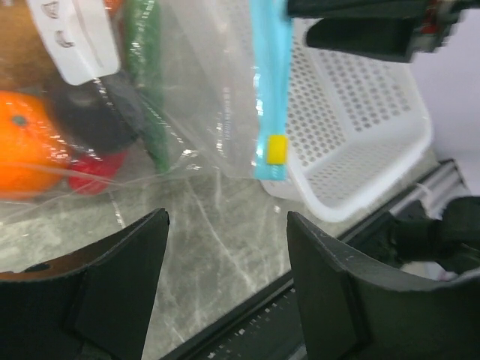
Please estimate how far the white label at [73, 28] lies ahead of the gripper tips along its pointing axis.
A) 77 mm
B) 108 mm
=> A
Is the white label at [73, 28] on the gripper's right or left side?
A) left
B) right
=> A
whats the distance gripper tips -> the brown kiwi at [27, 64]
A) 155 mm
B) 89 mm
=> A
